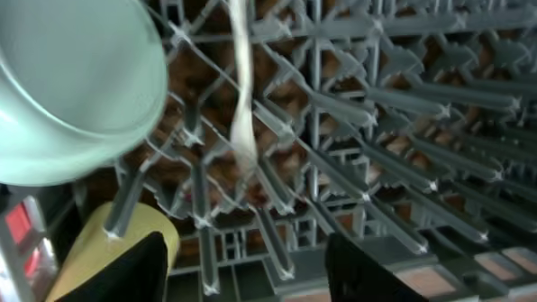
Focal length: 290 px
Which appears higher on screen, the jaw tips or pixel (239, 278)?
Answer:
In the picture, the jaw tips appear higher than pixel (239, 278).
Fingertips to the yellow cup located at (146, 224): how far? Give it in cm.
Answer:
About 14.4 cm straight-line.
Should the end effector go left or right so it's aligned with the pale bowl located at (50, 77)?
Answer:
Left for the pale bowl located at (50, 77).
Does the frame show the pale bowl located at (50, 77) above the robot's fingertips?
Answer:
Yes.
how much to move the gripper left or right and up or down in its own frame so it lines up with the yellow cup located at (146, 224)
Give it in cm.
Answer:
It's 7.4 cm left and 7.6 cm down.
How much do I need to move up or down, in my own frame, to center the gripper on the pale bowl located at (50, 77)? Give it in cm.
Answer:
Approximately 4.7 cm up.
